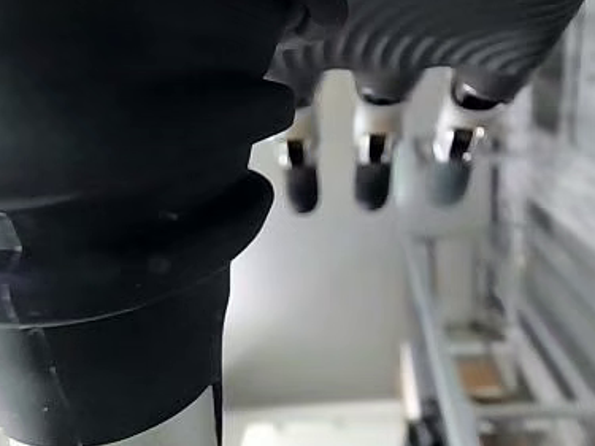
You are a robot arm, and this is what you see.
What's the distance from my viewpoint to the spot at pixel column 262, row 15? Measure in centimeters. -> about 5.9 cm
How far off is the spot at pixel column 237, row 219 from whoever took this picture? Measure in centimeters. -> about 7.0 cm
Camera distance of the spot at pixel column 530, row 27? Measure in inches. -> about 3.3 in
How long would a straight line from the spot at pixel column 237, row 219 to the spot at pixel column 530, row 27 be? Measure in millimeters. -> about 60 mm
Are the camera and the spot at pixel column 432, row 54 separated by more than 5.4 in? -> no
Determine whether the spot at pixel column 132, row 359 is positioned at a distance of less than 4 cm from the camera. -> no
